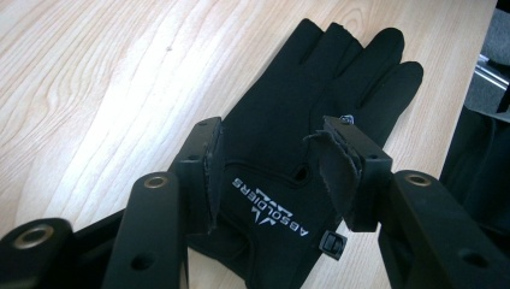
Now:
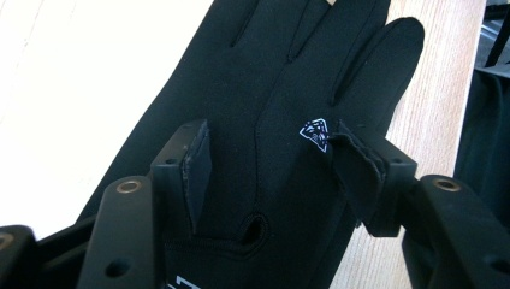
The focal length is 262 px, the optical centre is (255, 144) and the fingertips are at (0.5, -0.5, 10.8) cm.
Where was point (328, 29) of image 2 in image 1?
[361, 62]
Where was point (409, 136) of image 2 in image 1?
[410, 142]
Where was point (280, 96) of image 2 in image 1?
[327, 98]
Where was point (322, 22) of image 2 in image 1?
[357, 58]
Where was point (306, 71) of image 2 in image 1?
[342, 86]
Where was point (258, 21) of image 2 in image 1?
[317, 51]
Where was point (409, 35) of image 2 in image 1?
[413, 72]
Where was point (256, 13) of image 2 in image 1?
[317, 47]
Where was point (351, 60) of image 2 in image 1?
[374, 83]
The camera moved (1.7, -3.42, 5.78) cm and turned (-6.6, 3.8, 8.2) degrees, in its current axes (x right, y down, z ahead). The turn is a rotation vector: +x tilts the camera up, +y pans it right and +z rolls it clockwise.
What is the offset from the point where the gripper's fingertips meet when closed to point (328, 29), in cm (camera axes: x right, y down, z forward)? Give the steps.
In image 1: (361, 62)
Lens distortion: small
Without the rotation = (361, 62) rotated by (6.6, -3.8, -8.2) degrees = (331, 16)
Disparity in y = 16 - 29 = -13 px
Pixels from centre = 16 - 144 = -128 px
Depth = (focal length × move down - pixels from centre × move ahead) / disparity = (262 × (-3.42) - (-128) × 5.78) / (-13) = (-896.04 - (-739.84)) / (-13) = -156.2 / (-13) = 12.0 cm
Right of the camera = (x - centre x) × depth / focal length = (328 - 255) × 12.0 / 262 = 3.3 cm
Down from the camera = (y - centre y) × depth / focal length = (29 - 144) × 12.0 / 262 = -5.3 cm
Offset = (right, down, depth) - fingertips = (3.3, -5.3, 12.0) - (0.5, -0.5, 10.8) = (2.8, -4.8, 1.2) cm
Between the fingers? no
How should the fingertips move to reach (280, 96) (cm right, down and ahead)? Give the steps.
In image 1: (327, 98)
Lens distortion: small
Without the rotation = (327, 98) rotated by (6.6, -3.8, -8.2) degrees = (301, 58)
Disparity in y = 58 - 96 = -38 px
Pixels from centre = 58 - 144 = -86 px
Depth = (focal length × move down - pixels from centre × move ahead) / disparity = (262 × (-3.42) - (-86) × 5.78) / (-38) = (-896.04 - (-497.08)) / (-38) = -398.96 / (-38) = 10.5 cm
Right of the camera = (x - centre x) × depth / focal length = (280 - 255) × 10.5 / 262 = 1.0 cm
Down from the camera = (y - centre y) × depth / focal length = (96 - 144) × 10.5 / 262 = -1.9 cm
Offset = (right, down, depth) - fingertips = (1.0, -1.9, 10.5) - (0.5, -0.5, 10.8) = (0.5, -1.4, -0.3) cm
Between the fingers? maybe
